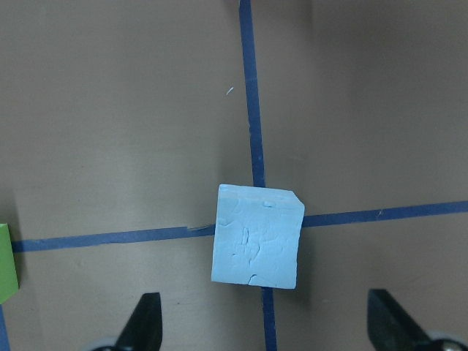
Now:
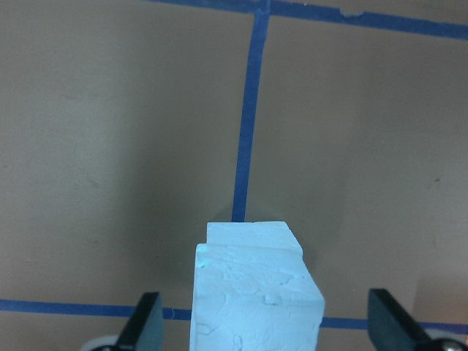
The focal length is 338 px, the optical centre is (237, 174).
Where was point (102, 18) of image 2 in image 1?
[409, 220]
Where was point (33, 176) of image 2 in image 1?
out of view
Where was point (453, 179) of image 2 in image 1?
out of view
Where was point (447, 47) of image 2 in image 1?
out of view
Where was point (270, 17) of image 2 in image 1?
out of view
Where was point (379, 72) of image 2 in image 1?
out of view
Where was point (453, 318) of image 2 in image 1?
out of view
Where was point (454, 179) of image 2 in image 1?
out of view
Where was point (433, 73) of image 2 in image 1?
out of view
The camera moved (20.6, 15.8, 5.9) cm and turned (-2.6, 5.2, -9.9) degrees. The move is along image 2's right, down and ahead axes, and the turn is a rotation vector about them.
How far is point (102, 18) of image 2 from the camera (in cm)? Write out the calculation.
Same point in image 1: (409, 220)
Lens distortion: small
With the camera's turn undone = (409, 220) rotated by (2.6, -5.2, 9.9) degrees = (363, 228)
Parallax in x = 363 - 102 = 261 px
Pixels from centre = 363 - 237 = 126 px
Depth = (focal length * move right - pixels from centre * move ahead) / parallax = (338 * 20.6 - 126 * 5.9) / 261 = (6962.8 - 743.4) / 261 = 6219.4 / 261 = 23.8 cm
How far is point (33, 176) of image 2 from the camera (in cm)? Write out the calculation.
Same point in image 1: out of view, so can't triangulate
Depth by eye ~ 26.0 cm
